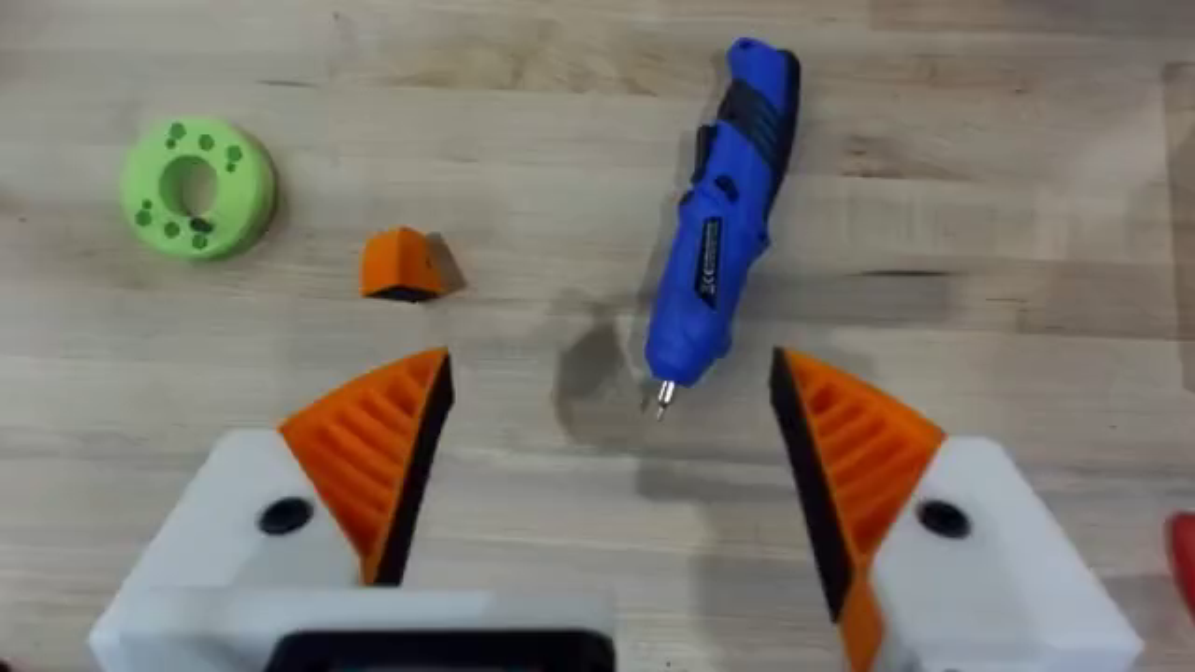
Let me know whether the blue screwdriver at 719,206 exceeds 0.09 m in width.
no

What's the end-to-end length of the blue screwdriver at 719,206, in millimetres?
201 mm

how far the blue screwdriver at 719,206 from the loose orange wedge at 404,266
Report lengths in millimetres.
177 mm

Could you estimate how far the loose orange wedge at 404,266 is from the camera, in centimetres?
36.3 cm

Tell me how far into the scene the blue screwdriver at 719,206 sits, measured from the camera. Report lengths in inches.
15.2 in

